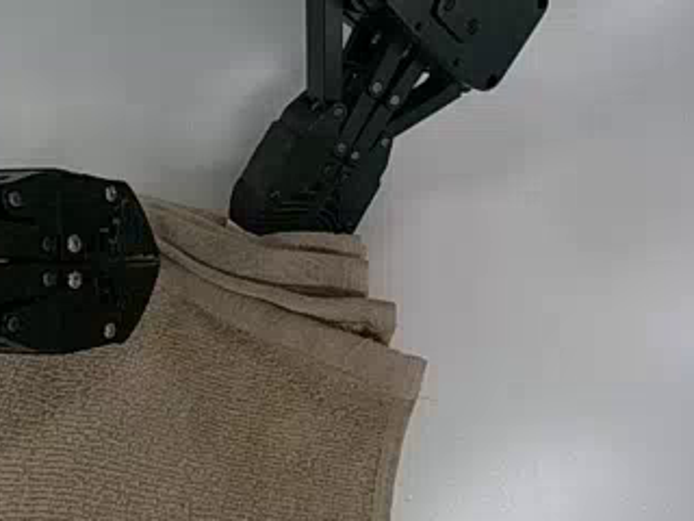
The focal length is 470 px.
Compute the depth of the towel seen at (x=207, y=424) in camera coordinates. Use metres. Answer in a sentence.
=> The depth of the towel seen at (x=207, y=424) is 0.211 m.
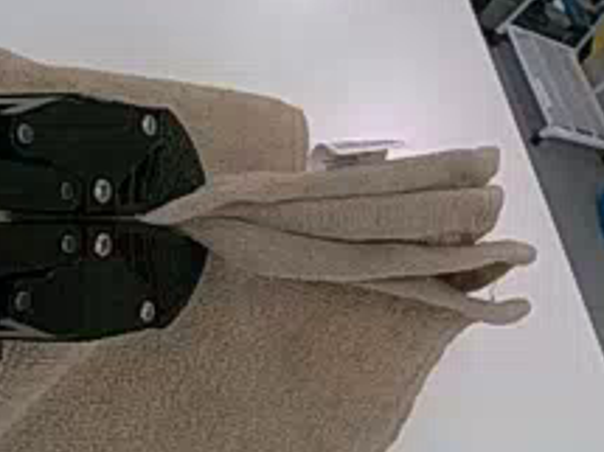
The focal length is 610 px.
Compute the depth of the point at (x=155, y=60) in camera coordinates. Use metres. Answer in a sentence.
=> The depth of the point at (x=155, y=60) is 0.417 m.
